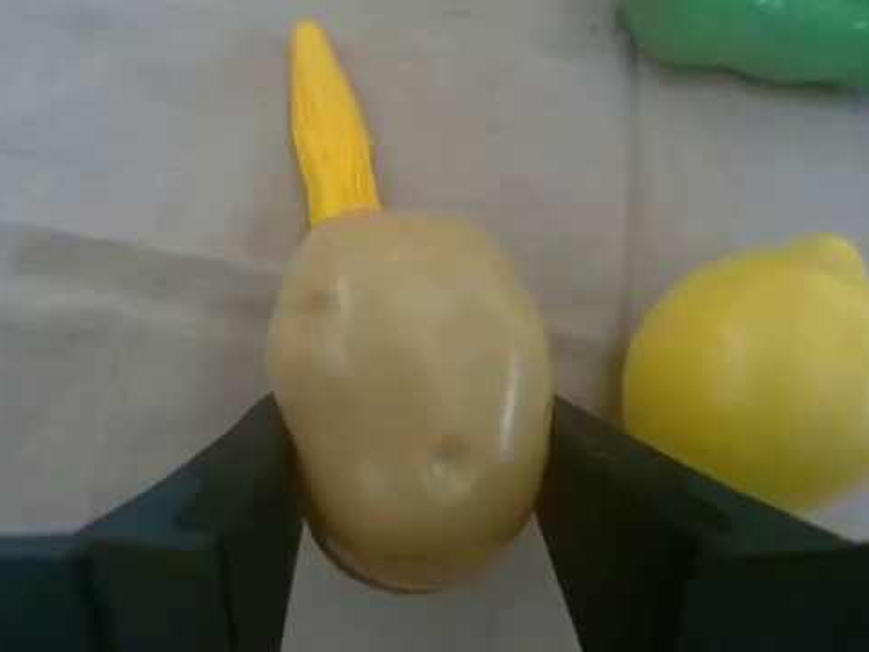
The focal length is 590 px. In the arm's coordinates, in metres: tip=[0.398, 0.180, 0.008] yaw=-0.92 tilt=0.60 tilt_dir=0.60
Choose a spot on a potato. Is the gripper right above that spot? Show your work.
Potato: at (410, 388)
Where the gripper would land: (421, 423)
Offset right in the image ≈ -0.005 m
Offset up in the image ≈ 0.003 m
Image right, in the arm's axes = (cos(yaw), sin(yaw)) = (cos(-0.92), sin(-0.92)) = (0.606, -0.796)
Image up, in the arm's axes = (-sin(yaw), cos(yaw)) = (0.796, 0.606)
Move = offset right × image right + offset up × image up = -0.005 × (0.606, -0.796) + 0.003 × (0.796, 0.606) = (-0.001, 0.006) m
Target = tip + move = (0.398, 0.180) + (-0.001, 0.006) = (0.397, 0.186) m
Distance to move = √((-0.001)² + 0.006²) = 0.006 m
Lined up (within 0.02 m)? 0.006 < 0.02, so yes
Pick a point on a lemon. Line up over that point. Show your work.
Lemon: at (768, 370)
Where the gripper would land: (421, 423)
Offset right in the image ≈ 0.054 m
Offset up in the image ≈ 0.008 m
Image right, in the arm's axes = (cos(yaw), sin(yaw)) = (cos(-0.92), sin(-0.92)) = (0.606, -0.796)
Image up, in the arm's axes = (-sin(yaw), cos(yaw)) = (0.796, 0.606)
Move = offset right × image right + offset up × image up = 0.054 × (0.606, -0.796) + 0.008 × (0.796, 0.606) = (0.039, -0.038) m
Target = tip + move = (0.398, 0.180) + (0.039, -0.038) = (0.437, 0.142) m
Distance to move = √(0.039² + (-0.038)²) = 0.054 m
Lined up already (within 0.02 m)? 0.054 ≥ 0.02, so no
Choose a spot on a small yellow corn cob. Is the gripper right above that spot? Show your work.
Small yellow corn cob: at (335, 131)
Where the gripper would land: (421, 423)
Offset right in the image ≈ -0.016 m
Offset up in the image ≈ 0.063 m
Image right, in the arm's axes = (cos(yaw), sin(yaw)) = (cos(-0.92), sin(-0.92)) = (0.606, -0.796)
Image up, in the arm's axes = (-sin(yaw), cos(yaw)) = (0.796, 0.606)
Move = offset right × image right + offset up × image up = -0.016 × (0.606, -0.796) + 0.063 × (0.796, 0.606) = (0.040, 0.051) m
Target = tip + move = (0.398, 0.180) + (0.040, 0.051) = (0.438, 0.231) m
Distance to move = √(0.040² + 0.051²) = 0.065 m
Lined up (within 0.02 m)? 0.065 ≥ 0.02, so no
